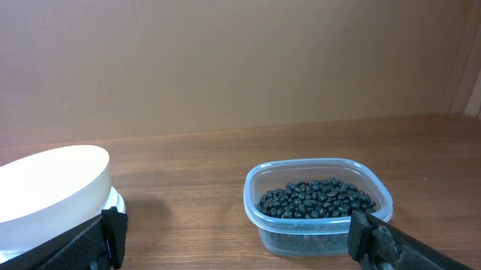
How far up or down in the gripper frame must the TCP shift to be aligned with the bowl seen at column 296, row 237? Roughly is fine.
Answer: The gripper should go 13 centimeters down.
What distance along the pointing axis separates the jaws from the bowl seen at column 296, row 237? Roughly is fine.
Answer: Something like 12 centimeters.
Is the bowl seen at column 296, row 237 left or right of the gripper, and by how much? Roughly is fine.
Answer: 6 centimeters right, roughly.
